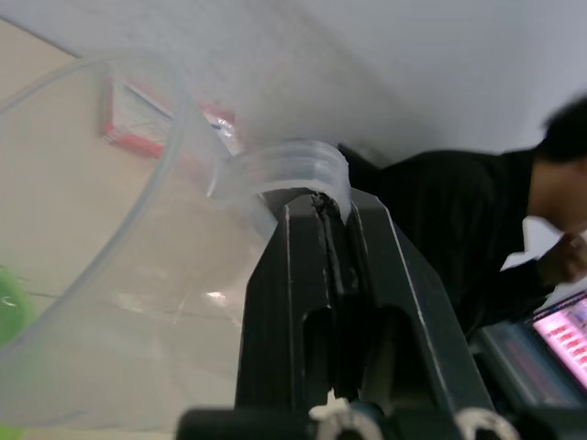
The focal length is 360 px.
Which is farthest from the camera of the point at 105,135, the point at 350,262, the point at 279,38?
the point at 279,38

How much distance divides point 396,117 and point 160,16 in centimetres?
53.4

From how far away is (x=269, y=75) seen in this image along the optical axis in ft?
2.16

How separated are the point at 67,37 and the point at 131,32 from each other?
8.8 centimetres

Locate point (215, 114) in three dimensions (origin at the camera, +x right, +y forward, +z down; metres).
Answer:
(-0.147, 0.670, -0.190)

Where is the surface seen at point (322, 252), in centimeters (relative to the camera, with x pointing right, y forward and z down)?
(0.5, 6.5, 0.6)

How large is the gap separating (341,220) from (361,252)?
0.50 inches

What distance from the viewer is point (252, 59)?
62.8cm

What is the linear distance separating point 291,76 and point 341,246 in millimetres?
662

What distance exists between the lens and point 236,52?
61.0cm

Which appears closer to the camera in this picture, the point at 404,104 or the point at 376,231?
the point at 376,231

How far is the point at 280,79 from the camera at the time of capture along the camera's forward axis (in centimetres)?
67.1

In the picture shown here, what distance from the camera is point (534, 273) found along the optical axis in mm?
818

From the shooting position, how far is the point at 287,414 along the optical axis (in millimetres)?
54

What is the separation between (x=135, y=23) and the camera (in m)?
0.53

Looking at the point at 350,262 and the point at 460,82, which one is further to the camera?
the point at 460,82

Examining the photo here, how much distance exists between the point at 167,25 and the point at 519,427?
2.066ft

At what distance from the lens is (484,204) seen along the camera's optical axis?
722mm

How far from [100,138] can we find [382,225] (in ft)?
1.50

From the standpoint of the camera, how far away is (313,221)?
7.1cm

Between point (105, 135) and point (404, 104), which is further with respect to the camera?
point (404, 104)

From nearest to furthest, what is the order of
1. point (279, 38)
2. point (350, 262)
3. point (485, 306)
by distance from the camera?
point (350, 262) → point (279, 38) → point (485, 306)

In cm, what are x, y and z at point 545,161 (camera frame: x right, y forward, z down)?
(55.7, 79.2, -12.1)
